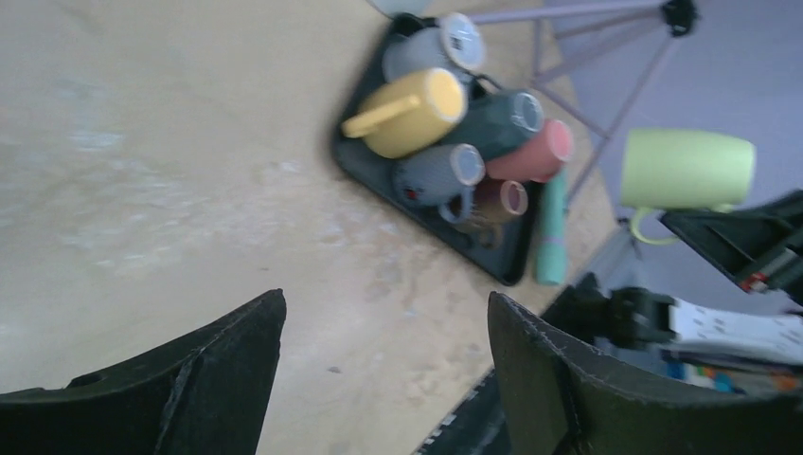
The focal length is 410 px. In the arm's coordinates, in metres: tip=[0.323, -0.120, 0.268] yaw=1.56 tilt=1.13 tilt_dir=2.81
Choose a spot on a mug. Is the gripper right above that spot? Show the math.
Mug: at (414, 109)
Where the gripper would land: (230, 303)
Offset right in the image ≈ 0.139 m
Offset up in the image ≈ 0.191 m
Image right, in the arm's axes = (cos(yaw), sin(yaw)) = (cos(1.56), sin(1.56)) = (0.011, 1.000)
Image up, in the arm's axes = (-sin(yaw), cos(yaw)) = (-1.000, 0.011)
Move = offset right × image right + offset up × image up = 0.139 × (0.011, 1.000) + 0.191 × (-1.000, 0.011) = (-0.189, 0.141) m
Target = tip + move = (0.323, -0.120) + (-0.189, 0.141) = (0.134, 0.021) m
Distance to move = √((-0.189)² + 0.141²) = 0.236 m
Lined up (within 0.02 m)? 0.236 ≥ 0.02, so no
